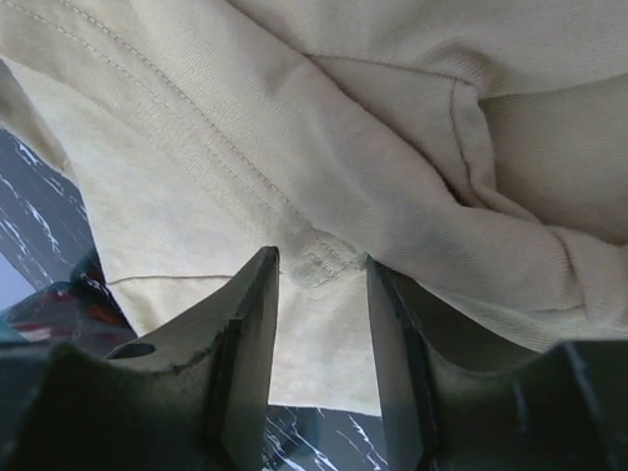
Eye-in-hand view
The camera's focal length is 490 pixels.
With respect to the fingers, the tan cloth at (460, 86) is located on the right.
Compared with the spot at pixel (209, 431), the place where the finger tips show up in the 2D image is higher.
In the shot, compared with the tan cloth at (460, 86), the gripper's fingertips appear lower.
